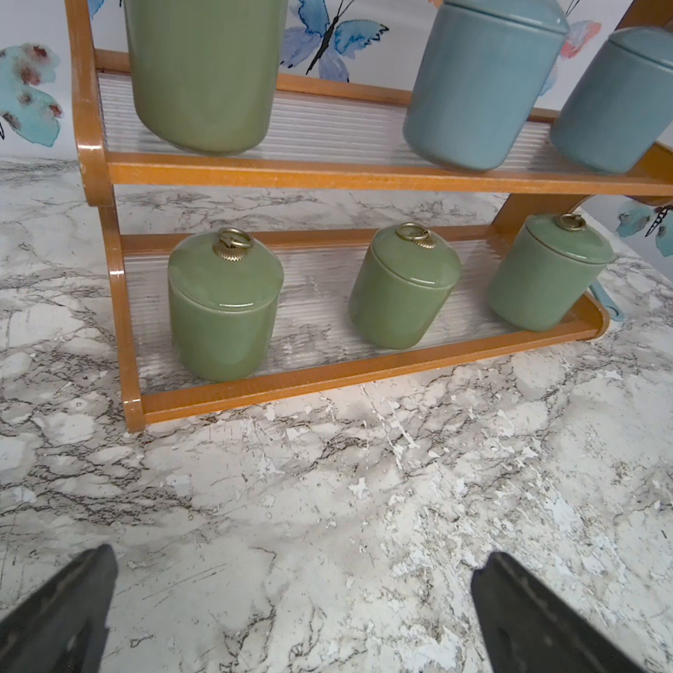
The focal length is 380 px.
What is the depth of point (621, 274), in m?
0.566
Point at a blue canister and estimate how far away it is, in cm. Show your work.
Position in the image: (496, 41)
Edges: (423, 54), (537, 97)
Span in pixels = sqrt((537 - 423)**2 + (97 - 54)**2) = 122 px
True span ~ 7.1 cm
Distance from the camera = focal length * true span / span in pixels = 380 * 7.1 / 122 = 22.1 cm
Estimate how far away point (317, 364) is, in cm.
33.2
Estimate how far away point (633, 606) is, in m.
0.263
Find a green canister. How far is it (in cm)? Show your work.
Position in the image: (557, 257)
Edges: (513, 243), (577, 298)
Span in pixels = sqrt((577 - 513)**2 + (298 - 243)**2) = 84 px
True span ~ 7.6 cm
Distance from the camera = focal length * true span / span in pixels = 380 * 7.6 / 84 = 34.4 cm
